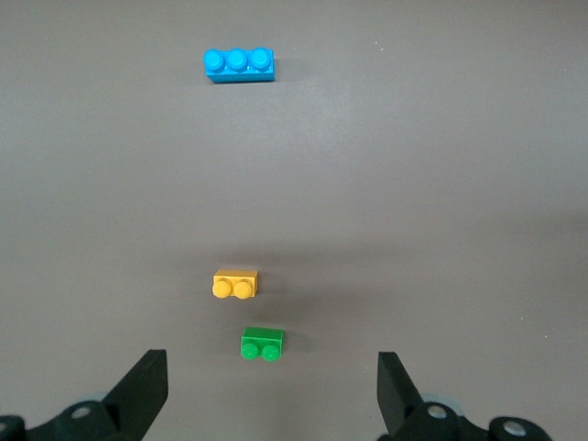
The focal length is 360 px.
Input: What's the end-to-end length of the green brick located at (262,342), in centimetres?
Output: 6.0 cm
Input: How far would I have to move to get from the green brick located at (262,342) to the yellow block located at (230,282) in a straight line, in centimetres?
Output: 10.5 cm
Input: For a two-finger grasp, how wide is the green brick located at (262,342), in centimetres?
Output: 4.3 cm
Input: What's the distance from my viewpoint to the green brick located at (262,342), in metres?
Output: 0.544 m
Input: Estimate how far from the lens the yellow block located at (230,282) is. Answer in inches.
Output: 20.9 in
